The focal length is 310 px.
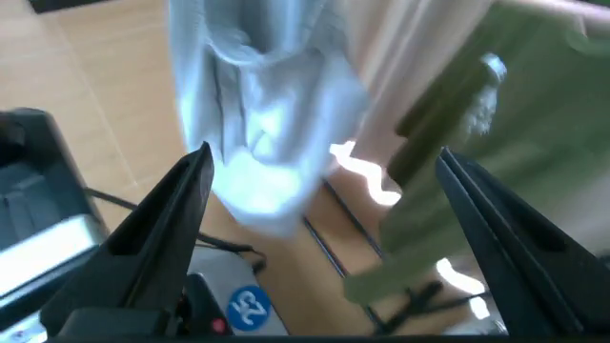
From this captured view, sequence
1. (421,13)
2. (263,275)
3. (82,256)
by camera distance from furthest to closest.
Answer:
1. (263,275)
2. (421,13)
3. (82,256)

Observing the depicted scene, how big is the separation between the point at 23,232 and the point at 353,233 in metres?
0.875

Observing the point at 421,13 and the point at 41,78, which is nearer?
the point at 421,13

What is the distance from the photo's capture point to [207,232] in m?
1.021

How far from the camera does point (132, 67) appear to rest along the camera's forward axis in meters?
1.315

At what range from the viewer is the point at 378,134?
3.551ft

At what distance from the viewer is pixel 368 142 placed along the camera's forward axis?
1.137 metres

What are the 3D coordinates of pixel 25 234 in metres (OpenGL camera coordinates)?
(-0.344, -0.079, -0.380)

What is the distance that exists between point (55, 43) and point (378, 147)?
142.6cm

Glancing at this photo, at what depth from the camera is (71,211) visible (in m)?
0.402

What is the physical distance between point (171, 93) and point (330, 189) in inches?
30.54

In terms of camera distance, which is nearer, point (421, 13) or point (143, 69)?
point (421, 13)

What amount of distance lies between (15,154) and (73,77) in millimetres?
1063

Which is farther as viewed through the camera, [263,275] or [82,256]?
[263,275]

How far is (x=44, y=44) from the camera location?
130.4cm

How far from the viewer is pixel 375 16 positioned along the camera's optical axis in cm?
80.7

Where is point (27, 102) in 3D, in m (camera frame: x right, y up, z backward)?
(-1.055, 0.265, -1.175)

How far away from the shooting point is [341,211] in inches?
43.43

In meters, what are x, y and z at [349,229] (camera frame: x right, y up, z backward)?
(0.162, -0.200, -1.076)

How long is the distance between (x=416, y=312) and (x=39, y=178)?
1.011m

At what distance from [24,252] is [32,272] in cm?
2.9

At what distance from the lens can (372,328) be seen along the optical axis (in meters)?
0.940

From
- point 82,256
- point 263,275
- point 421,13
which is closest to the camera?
point 82,256
